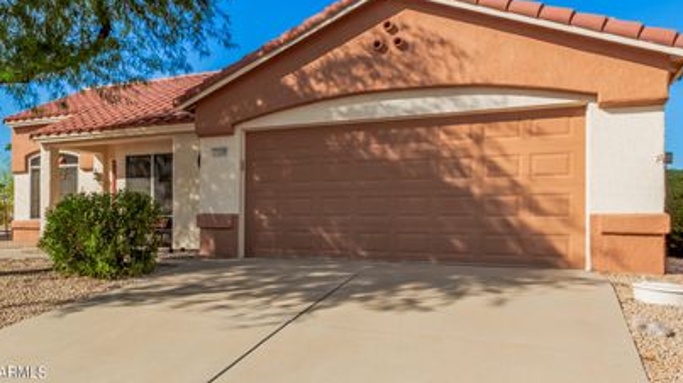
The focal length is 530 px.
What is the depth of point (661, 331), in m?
5.113
